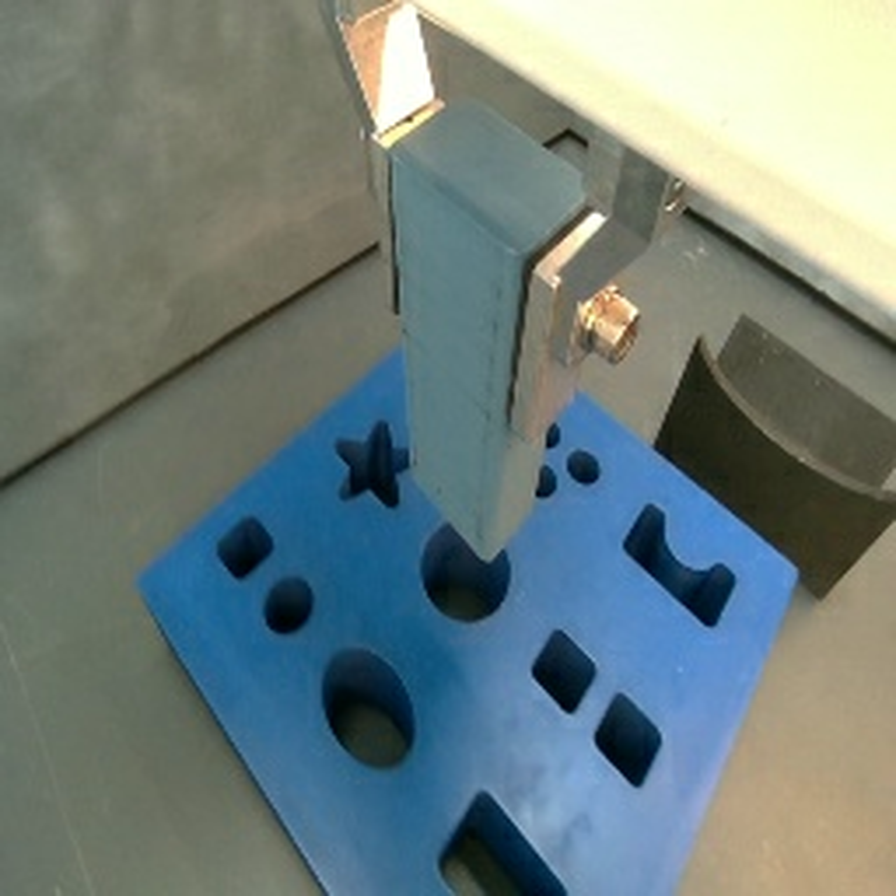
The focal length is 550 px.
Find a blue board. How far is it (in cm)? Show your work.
Location: (575, 715)
Edge pixels: (290, 833), (688, 485)
Size in pixels = √((688 − 290)² + (833 − 485)²) = 529 px
True size ≈ 23.1 cm
Depth = focal length × true size / size in pixels = 550 × 23.1 / 529 = 24.0 cm
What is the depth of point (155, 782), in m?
0.25
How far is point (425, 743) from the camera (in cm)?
22.0
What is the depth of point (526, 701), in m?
0.23
